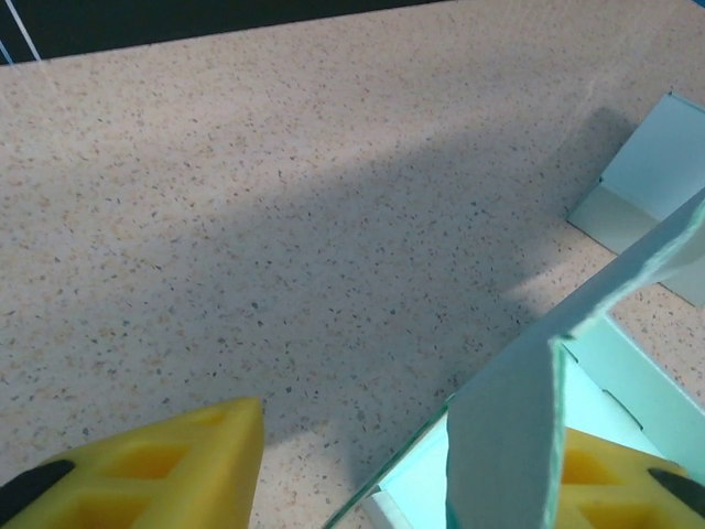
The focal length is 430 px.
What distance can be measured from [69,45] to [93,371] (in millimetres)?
273

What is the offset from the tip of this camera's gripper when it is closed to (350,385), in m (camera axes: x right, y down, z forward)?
(-0.002, 0.030, 0.133)

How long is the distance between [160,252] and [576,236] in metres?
0.28

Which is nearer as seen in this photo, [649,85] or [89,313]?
[89,313]

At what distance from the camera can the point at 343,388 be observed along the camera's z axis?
0.737 feet

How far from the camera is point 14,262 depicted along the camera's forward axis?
0.24 meters

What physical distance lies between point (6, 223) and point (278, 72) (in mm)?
228

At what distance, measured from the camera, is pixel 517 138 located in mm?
356

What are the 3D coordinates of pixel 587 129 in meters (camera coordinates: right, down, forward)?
(0.208, -0.119, 0.375)

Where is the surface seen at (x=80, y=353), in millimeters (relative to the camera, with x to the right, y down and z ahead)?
(-139, 46, 217)

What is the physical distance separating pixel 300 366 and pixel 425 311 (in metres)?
0.08

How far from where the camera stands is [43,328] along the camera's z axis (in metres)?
0.22

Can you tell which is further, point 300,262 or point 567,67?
point 567,67

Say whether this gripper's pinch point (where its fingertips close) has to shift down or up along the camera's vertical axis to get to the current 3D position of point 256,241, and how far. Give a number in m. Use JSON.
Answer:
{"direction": "up", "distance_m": 0.048}

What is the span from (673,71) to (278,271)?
48.0 centimetres

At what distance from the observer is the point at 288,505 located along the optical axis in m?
0.19

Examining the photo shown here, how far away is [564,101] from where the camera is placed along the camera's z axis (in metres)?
0.39

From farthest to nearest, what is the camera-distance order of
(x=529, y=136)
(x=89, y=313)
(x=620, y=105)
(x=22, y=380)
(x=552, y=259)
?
1. (x=620, y=105)
2. (x=529, y=136)
3. (x=552, y=259)
4. (x=89, y=313)
5. (x=22, y=380)

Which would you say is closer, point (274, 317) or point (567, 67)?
point (274, 317)

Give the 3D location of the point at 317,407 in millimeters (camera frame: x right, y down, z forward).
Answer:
(-18, 73, 218)

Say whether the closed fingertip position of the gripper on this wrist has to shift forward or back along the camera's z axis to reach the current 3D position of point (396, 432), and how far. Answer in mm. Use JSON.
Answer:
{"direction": "forward", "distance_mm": 123}

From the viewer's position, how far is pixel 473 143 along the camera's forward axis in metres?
0.34

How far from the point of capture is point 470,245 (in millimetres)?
287

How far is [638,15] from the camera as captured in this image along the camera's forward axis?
51.2 centimetres

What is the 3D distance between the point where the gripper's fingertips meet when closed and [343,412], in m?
0.13

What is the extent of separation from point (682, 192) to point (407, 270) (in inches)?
7.50

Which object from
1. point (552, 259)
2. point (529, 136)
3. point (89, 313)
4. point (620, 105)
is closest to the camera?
point (89, 313)
